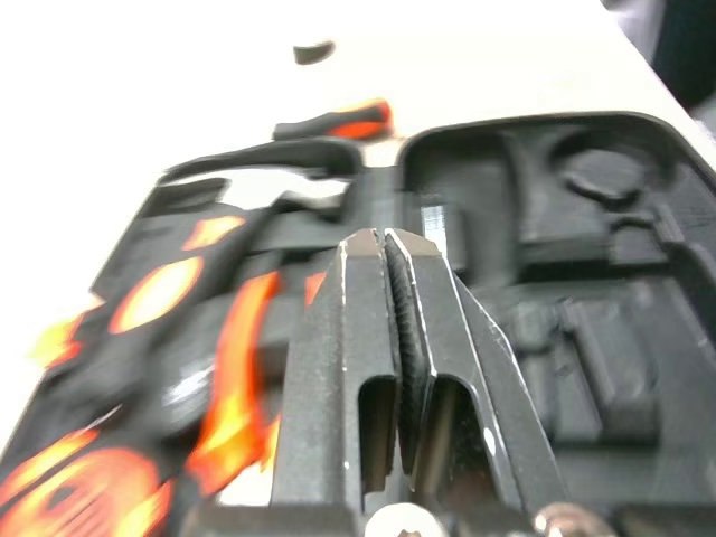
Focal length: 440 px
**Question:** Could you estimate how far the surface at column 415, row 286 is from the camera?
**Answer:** 0.069 m.

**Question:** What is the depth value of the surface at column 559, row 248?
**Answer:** 0.183 m.

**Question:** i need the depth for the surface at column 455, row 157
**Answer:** 0.231 m.

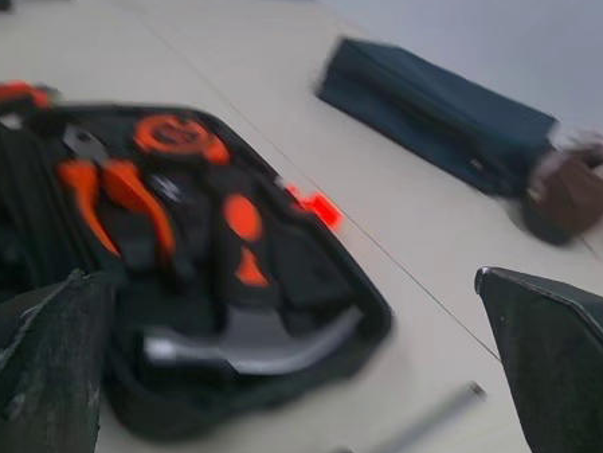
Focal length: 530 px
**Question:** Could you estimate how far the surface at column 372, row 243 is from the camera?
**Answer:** 0.367 m.

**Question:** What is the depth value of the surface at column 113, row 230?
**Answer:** 0.264 m.

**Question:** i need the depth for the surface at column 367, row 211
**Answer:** 0.404 m.

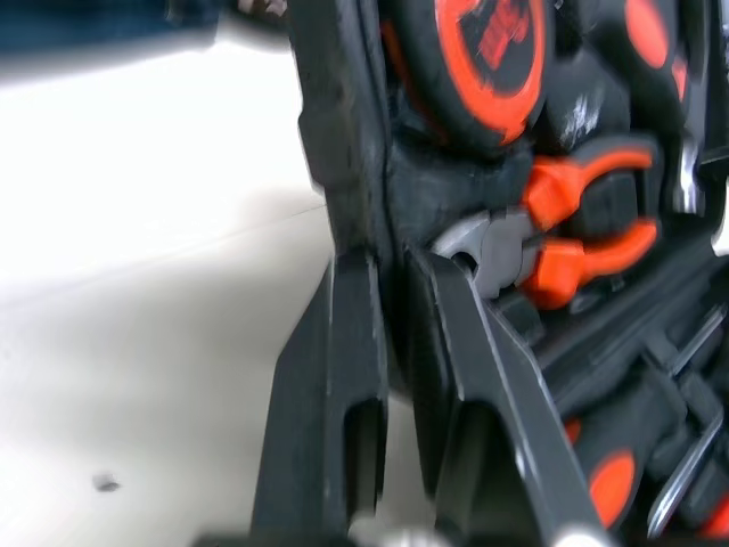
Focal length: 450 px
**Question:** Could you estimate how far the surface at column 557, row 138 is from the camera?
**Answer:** 0.134 m.

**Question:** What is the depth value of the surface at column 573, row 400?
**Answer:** 0.123 m.

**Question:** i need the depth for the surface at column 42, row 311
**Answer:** 0.166 m.

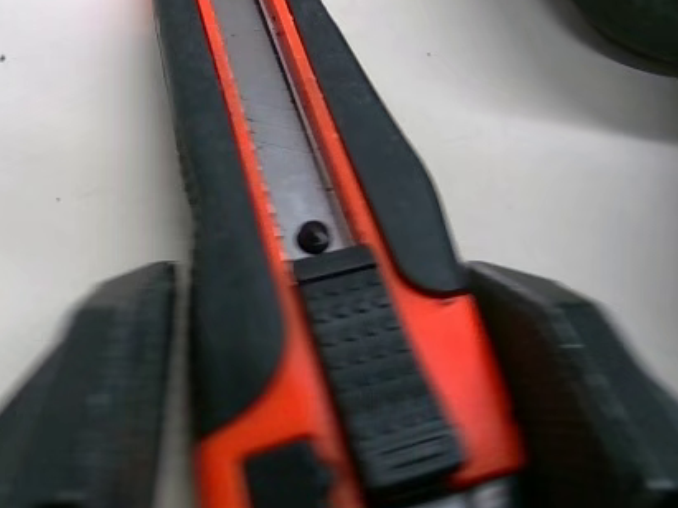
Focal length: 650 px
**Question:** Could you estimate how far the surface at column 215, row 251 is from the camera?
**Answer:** 0.085 m.

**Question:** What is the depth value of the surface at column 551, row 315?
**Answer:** 0.072 m.

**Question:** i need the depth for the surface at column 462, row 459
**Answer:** 0.073 m.

